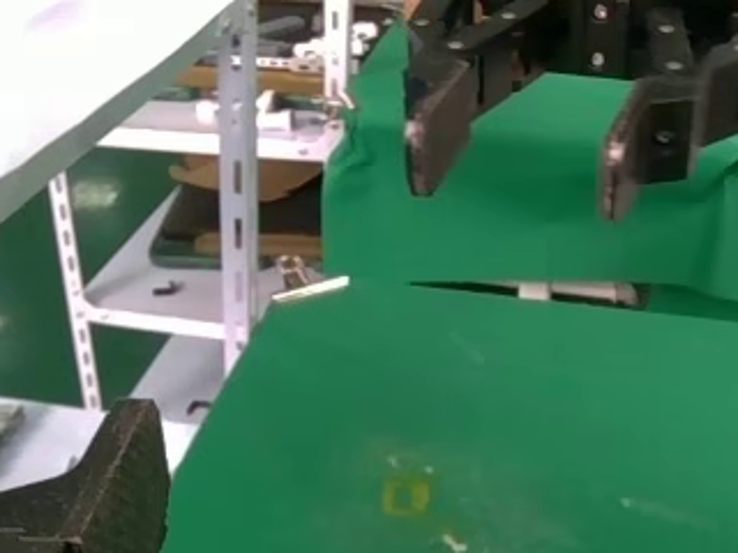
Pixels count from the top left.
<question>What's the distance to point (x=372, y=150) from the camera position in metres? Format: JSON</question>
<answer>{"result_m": 1.42}</answer>
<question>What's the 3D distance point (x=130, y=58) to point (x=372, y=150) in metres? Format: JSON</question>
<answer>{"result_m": 0.84}</answer>
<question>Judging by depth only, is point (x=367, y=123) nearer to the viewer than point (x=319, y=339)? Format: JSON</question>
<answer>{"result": false}</answer>
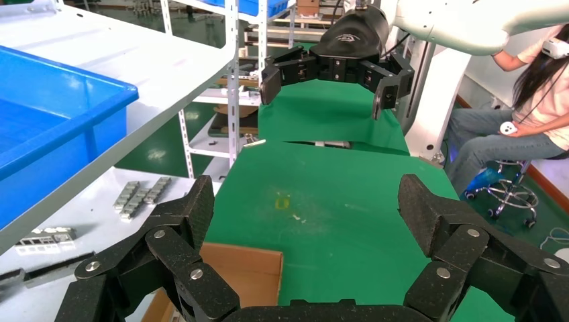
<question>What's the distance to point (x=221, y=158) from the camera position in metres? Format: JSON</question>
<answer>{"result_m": 2.21}</answer>
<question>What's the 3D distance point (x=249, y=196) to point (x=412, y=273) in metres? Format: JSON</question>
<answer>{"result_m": 0.39}</answer>
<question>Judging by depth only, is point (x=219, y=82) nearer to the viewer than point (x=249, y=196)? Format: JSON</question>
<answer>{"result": false}</answer>
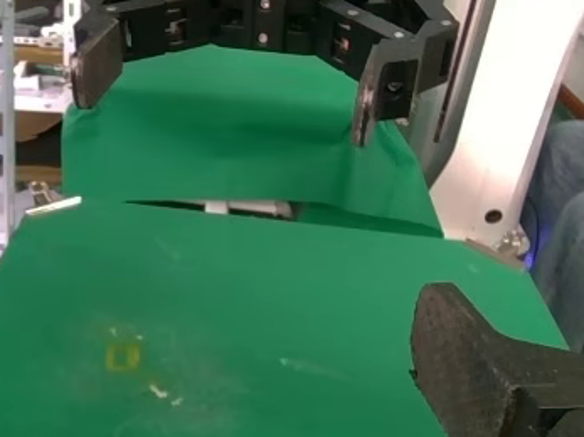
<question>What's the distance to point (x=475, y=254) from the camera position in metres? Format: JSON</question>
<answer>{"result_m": 0.95}</answer>
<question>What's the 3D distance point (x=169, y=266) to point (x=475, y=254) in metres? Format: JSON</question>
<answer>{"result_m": 0.38}</answer>
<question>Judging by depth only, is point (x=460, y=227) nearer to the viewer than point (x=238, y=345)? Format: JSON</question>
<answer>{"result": false}</answer>
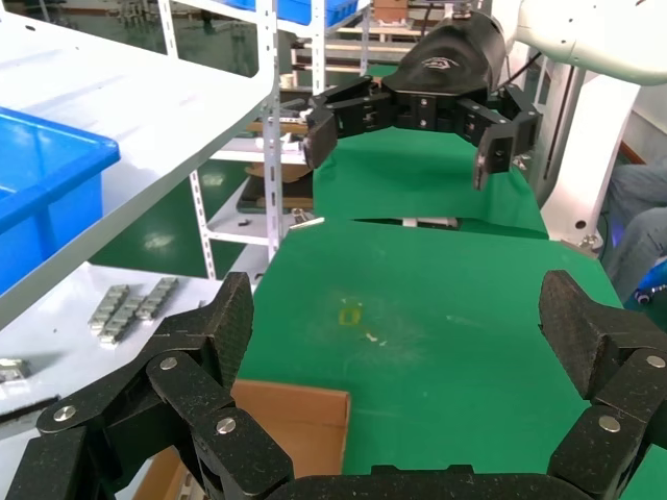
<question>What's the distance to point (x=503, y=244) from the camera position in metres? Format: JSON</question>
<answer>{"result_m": 0.87}</answer>
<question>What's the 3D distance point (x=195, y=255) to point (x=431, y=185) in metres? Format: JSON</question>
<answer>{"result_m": 1.30}</answer>
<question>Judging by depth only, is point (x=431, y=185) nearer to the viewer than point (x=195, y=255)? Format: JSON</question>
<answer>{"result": true}</answer>
